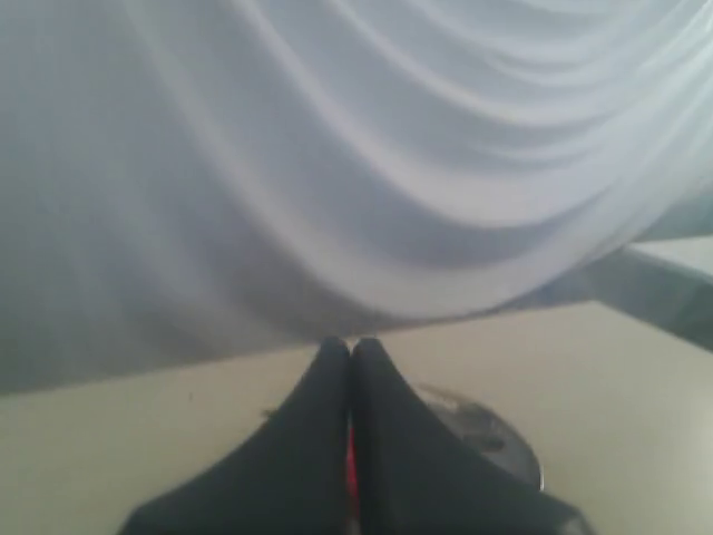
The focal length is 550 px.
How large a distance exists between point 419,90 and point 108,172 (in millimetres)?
678

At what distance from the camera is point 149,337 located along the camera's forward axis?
1089 mm

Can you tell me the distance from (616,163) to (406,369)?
4.421 ft

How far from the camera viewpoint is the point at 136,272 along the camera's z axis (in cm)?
104.4

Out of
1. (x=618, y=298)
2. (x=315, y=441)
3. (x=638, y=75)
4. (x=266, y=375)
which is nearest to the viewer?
(x=315, y=441)

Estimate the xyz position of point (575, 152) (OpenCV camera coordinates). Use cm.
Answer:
(65.5, -27.0, 163.9)

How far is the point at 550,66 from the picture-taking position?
1449 mm

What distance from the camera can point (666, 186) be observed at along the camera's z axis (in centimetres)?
202.9

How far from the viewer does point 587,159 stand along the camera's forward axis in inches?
66.40

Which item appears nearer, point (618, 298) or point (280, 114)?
point (280, 114)

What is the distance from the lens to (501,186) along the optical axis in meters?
1.50

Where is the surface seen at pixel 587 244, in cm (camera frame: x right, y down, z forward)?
(77.5, 0.5, 183.6)

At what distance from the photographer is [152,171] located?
1000mm

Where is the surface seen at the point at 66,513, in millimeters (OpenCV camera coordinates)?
(-250, 234, 479)

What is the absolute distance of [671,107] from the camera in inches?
73.58

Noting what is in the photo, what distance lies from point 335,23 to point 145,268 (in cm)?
60.4

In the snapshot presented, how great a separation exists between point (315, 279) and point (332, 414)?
1.18 metres

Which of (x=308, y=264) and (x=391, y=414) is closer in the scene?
(x=391, y=414)

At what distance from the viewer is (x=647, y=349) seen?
2.999 ft

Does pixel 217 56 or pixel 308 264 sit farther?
pixel 308 264

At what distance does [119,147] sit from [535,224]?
46.21 inches

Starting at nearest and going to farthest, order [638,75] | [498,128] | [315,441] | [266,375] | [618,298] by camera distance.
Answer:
[315,441], [266,375], [498,128], [638,75], [618,298]

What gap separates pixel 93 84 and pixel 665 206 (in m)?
1.98
